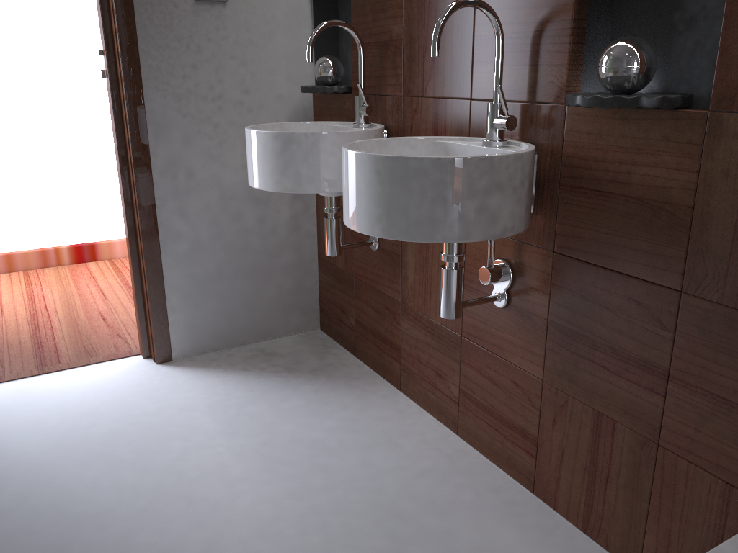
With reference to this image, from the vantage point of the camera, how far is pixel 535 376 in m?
1.54

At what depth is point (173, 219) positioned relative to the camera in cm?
224

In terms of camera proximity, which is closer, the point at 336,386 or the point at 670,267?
the point at 670,267

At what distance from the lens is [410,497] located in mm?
1604

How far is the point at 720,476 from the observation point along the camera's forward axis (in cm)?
115

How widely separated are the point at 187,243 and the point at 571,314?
1.43 m

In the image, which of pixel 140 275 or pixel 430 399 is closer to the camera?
pixel 430 399

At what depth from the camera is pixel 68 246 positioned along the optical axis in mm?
3554

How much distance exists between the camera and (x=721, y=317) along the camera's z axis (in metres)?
1.10

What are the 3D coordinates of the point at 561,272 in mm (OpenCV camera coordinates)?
(424, -9, 1410)

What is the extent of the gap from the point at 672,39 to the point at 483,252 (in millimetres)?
638

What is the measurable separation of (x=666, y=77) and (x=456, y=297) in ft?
2.06

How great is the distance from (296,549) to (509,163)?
3.14 feet

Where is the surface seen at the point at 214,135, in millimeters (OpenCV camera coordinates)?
(-541, -496, 2238)

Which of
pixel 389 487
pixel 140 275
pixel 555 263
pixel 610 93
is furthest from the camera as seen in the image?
pixel 140 275

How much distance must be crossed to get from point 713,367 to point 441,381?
2.91 ft

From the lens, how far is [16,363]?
2361mm

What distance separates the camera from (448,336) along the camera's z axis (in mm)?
1835

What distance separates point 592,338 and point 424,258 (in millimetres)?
636

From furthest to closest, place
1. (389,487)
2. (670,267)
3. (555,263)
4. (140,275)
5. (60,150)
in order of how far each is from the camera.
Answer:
(60,150), (140,275), (389,487), (555,263), (670,267)

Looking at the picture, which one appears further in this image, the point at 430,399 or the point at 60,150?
the point at 60,150

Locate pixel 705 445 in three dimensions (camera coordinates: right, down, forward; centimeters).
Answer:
(61, 31, 116)

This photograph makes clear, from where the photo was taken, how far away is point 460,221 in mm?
1230
